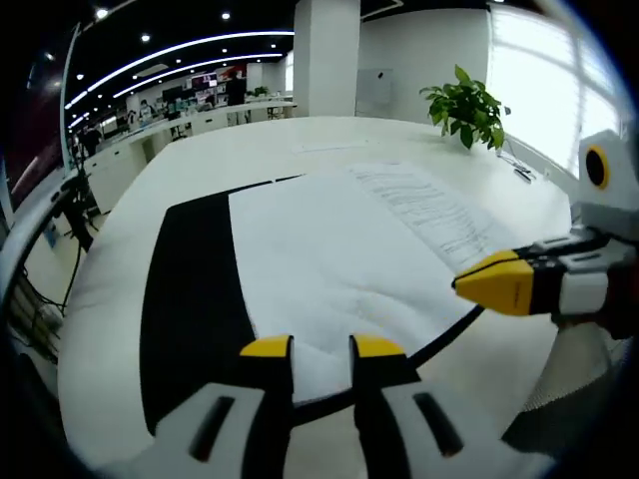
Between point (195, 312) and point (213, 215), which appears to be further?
point (213, 215)

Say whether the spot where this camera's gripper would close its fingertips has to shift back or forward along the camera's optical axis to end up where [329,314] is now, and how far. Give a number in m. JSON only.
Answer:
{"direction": "forward", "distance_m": 0.035}

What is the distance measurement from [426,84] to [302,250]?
120.05 inches

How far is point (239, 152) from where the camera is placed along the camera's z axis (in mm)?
473

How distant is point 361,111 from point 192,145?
3.389 meters

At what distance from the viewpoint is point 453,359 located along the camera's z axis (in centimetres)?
11.8

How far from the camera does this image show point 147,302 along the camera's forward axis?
5.73 inches

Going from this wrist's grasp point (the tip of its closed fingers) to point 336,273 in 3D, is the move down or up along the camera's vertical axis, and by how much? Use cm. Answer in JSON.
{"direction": "up", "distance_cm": 2.8}

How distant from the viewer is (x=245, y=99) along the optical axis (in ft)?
12.226

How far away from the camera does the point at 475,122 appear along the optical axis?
0.526m

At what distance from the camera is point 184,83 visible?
334.3 cm

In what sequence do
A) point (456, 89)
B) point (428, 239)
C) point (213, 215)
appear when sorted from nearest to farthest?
point (428, 239)
point (213, 215)
point (456, 89)

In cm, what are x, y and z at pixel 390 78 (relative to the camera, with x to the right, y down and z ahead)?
(104.1, -241.2, 234.1)

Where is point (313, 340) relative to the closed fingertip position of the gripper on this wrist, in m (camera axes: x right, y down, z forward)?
(-0.009, 0.012, 0.019)

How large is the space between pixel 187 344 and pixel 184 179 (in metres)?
0.366

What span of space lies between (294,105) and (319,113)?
536 mm

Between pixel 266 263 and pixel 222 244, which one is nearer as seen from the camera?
pixel 266 263

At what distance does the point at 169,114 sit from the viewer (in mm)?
3353

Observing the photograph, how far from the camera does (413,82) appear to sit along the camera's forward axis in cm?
209.5

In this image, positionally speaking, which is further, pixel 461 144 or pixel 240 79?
pixel 240 79

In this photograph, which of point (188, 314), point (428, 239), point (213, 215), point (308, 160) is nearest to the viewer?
point (188, 314)

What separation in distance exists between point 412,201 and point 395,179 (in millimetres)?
74

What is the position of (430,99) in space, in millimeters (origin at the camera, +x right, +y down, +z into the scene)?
(486, -622, 687)

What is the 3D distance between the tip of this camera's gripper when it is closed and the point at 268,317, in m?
0.055

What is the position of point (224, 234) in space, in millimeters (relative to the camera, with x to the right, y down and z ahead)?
(-113, -6, 226)

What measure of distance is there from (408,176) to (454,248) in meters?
0.196

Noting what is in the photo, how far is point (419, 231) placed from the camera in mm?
222
